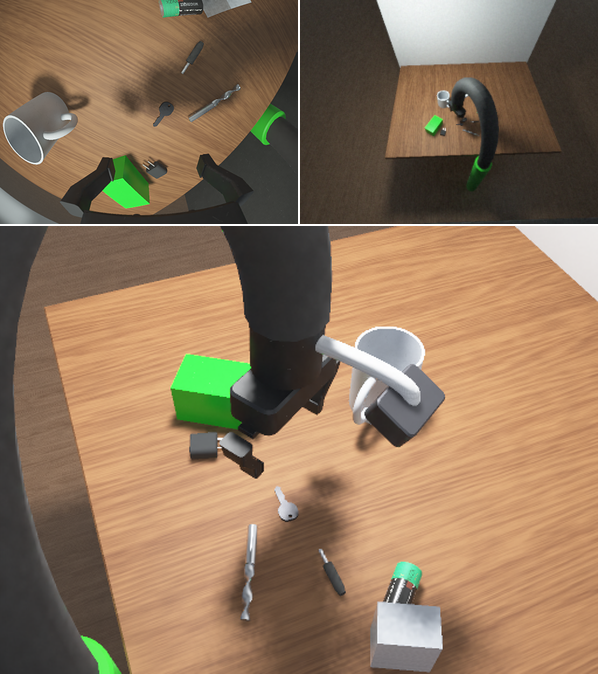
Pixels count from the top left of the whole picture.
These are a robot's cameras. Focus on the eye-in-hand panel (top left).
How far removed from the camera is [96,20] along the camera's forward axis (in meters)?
0.144

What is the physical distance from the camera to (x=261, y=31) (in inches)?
5.87

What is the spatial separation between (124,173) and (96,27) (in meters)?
0.221

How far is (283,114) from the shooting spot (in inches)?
7.94

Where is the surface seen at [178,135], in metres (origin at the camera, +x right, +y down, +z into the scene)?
(0.049, 0.039, 0.226)

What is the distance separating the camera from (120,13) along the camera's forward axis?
0.467 feet

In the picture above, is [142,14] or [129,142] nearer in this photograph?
[142,14]

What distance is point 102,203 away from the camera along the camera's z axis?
0.326 m

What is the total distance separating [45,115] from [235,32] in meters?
0.294

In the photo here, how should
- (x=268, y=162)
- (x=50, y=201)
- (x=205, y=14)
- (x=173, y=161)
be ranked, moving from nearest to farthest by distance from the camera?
(x=205, y=14) → (x=173, y=161) → (x=268, y=162) → (x=50, y=201)

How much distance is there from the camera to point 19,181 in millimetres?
1428

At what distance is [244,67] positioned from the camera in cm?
17.9

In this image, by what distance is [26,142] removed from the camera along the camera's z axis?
0.152 meters

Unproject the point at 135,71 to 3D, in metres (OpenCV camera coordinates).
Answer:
(-0.018, -0.055, 0.178)

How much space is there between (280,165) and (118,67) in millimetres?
599

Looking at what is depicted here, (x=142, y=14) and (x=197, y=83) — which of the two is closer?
(x=142, y=14)

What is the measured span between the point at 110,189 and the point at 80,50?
0.740 ft

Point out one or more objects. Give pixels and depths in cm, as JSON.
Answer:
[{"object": "block", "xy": [128, 184], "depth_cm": 20.0}, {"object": "plug", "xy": [193, 55], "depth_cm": 16.2}, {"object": "mug", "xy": [38, 123], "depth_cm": 12.7}, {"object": "key", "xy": [164, 112], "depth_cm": 20.2}, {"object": "charger", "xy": [155, 169], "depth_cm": 23.7}, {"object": "battery", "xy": [180, 7], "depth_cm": 12.2}]
